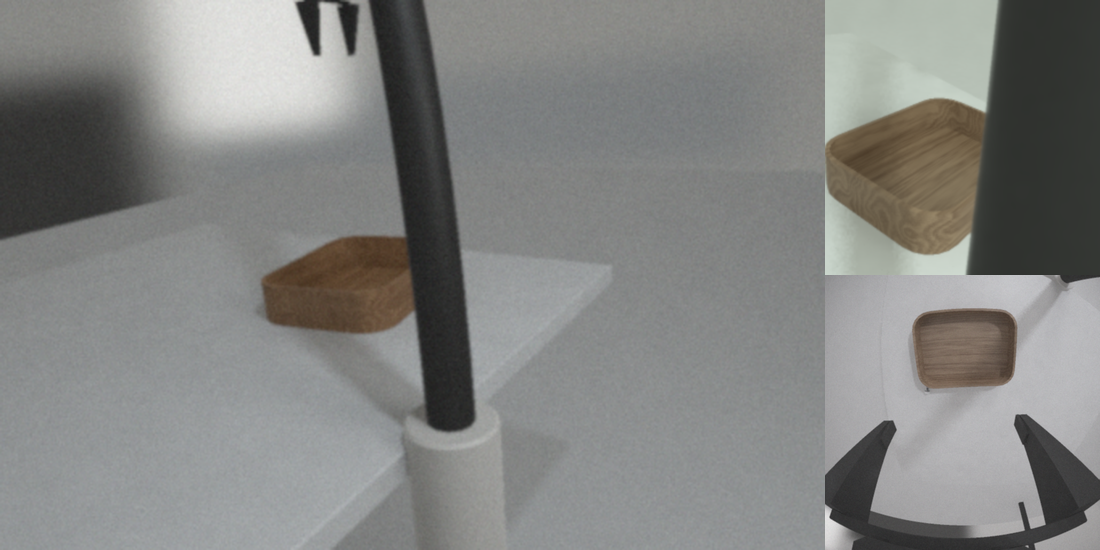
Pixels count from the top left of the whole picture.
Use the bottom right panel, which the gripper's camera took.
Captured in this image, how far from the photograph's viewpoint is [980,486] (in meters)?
1.94

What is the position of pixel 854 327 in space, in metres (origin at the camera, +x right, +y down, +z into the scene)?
(-0.880, -0.683, 0.791)

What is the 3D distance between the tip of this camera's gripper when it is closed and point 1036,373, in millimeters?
447

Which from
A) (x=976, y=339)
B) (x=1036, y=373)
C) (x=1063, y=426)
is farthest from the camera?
(x=1063, y=426)

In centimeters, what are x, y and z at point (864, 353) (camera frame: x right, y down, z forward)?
(-80.1, -47.6, 92.3)

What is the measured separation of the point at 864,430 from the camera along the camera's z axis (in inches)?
53.13

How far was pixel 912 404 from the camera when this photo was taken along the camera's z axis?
494mm

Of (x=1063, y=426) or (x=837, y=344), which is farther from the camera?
(x=837, y=344)

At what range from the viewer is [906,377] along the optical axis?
439 millimetres

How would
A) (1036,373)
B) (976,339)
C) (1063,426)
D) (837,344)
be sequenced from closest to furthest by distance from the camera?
1. (976,339)
2. (1036,373)
3. (1063,426)
4. (837,344)

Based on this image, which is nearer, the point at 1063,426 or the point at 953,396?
the point at 953,396

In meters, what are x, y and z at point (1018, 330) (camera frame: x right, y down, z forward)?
(0.166, -0.248, 0.361)

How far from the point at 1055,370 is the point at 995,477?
0.64m

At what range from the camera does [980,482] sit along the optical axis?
776mm

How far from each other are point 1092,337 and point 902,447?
941mm

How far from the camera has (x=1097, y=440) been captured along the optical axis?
157.0cm

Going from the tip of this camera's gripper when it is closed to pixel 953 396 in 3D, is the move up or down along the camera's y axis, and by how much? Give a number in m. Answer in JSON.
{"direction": "up", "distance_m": 0.062}

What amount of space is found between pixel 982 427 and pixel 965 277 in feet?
1.70

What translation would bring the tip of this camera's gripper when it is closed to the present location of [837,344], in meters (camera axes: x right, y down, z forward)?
(-1.115, -0.606, 0.742)

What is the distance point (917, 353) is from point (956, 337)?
120 mm

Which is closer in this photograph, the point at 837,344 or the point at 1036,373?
the point at 1036,373

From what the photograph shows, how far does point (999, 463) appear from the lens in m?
0.68

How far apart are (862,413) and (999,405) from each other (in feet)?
4.50

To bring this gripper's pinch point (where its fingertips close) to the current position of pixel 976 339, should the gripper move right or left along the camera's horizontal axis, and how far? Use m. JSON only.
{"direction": "right", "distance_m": 0.048}

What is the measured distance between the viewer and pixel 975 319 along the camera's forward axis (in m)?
0.35

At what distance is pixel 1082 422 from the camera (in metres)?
0.56

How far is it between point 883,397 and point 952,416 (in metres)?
0.92
